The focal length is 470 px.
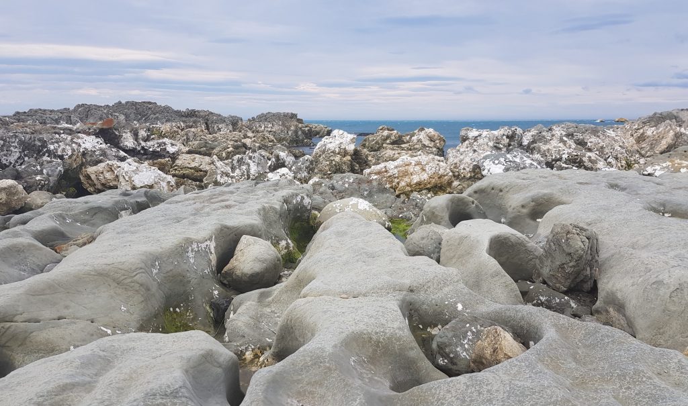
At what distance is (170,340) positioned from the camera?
7.50 meters

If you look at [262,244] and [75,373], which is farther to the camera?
[262,244]

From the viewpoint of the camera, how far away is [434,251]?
46.1ft

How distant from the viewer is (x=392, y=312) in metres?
7.75

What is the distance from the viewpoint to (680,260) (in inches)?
382

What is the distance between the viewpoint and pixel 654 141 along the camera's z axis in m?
35.4

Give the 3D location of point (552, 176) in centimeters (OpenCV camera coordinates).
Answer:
(861, -108, 1923)

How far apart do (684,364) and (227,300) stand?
32.4 feet

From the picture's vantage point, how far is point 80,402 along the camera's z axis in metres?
5.65

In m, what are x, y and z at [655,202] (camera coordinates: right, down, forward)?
(9.97, -0.02, 14.93)

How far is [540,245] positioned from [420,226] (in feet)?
14.2

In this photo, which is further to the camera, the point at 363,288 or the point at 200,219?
the point at 200,219

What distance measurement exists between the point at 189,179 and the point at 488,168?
790 inches

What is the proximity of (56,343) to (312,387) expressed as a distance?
586 cm

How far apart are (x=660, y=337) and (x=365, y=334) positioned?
5.86m

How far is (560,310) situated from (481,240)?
2.49 meters

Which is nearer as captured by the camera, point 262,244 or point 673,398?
point 673,398

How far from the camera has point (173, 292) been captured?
11453mm

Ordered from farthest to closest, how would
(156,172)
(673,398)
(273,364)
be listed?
(156,172) > (273,364) > (673,398)

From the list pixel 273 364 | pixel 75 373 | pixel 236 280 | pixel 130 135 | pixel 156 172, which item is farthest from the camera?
pixel 130 135

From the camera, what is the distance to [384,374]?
262 inches

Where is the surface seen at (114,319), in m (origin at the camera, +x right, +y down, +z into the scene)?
(-4.86, 2.46, 9.88)

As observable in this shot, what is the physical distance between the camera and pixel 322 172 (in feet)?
111
